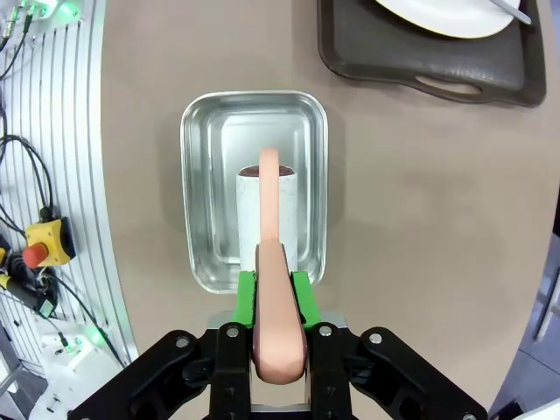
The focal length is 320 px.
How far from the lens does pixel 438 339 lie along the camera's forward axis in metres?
0.377

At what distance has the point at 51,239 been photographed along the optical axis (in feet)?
1.474

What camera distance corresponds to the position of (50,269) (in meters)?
0.522

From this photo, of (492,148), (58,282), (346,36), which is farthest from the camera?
(58,282)

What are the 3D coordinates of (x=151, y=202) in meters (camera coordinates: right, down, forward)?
(-0.146, -0.015, 0.336)

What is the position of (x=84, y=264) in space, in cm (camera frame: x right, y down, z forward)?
(-37.7, 9.4, 52.1)

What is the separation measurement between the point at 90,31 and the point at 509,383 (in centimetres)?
253.2

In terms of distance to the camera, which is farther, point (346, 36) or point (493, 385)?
point (493, 385)

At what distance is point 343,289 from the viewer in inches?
14.10

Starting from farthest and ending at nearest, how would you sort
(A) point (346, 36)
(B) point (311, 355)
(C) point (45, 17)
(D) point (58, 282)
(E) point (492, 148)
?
(D) point (58, 282), (C) point (45, 17), (E) point (492, 148), (A) point (346, 36), (B) point (311, 355)

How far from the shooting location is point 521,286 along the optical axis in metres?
0.358

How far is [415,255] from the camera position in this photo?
34.7 centimetres

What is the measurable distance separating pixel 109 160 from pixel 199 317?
0.712 feet

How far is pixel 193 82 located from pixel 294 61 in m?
0.107

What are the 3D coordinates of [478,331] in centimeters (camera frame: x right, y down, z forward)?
(28.5, 16.8, 37.5)

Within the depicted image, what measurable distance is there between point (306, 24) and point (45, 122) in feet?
1.612

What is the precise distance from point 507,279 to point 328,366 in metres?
0.405

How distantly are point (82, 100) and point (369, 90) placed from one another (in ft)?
1.504

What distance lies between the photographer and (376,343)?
0.097 m

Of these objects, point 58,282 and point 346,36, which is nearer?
point 346,36

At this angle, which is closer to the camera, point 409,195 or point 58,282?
point 409,195

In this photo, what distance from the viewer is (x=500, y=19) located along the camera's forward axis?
0.252 meters

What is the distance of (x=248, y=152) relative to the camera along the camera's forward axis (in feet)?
1.053
